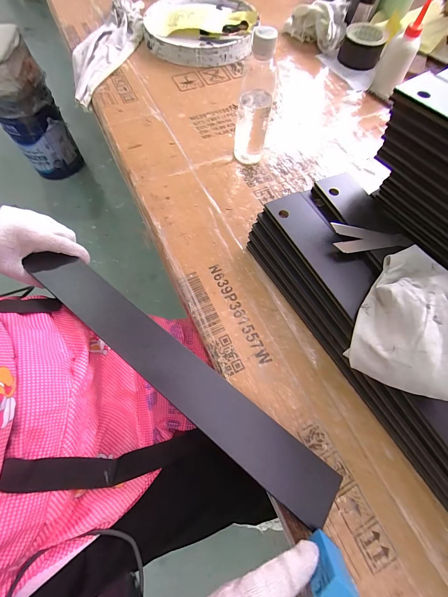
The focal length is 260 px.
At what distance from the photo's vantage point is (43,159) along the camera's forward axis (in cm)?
126.3

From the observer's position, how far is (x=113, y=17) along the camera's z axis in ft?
1.977

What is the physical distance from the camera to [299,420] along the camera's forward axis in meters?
0.313

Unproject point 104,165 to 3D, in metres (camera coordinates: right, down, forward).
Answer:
(-0.674, -0.750, 1.460)

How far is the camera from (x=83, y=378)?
12.35 inches

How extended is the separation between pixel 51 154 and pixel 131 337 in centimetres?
136.3

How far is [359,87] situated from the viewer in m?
0.572

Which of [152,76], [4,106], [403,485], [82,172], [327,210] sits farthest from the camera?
[82,172]

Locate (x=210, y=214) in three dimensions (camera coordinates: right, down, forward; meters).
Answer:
(-0.023, -0.143, 0.442)

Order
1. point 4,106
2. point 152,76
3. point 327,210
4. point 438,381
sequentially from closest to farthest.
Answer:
point 438,381 → point 327,210 → point 152,76 → point 4,106

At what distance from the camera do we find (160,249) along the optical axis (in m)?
0.422

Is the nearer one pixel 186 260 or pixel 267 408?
pixel 267 408

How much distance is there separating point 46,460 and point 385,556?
35.5 centimetres

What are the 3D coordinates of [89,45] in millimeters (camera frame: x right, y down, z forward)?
(-305, -571, 587)

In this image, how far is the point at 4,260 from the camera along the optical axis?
1.133 feet

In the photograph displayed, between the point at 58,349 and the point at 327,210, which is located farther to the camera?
the point at 327,210

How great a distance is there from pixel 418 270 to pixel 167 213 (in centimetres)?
36.8

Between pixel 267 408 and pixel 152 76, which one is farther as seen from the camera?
pixel 152 76

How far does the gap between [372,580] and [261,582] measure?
13.5cm

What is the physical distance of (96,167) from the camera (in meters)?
1.467

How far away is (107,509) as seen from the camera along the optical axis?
0.991 feet

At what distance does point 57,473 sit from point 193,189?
1.429ft

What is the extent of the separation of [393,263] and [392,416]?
177mm
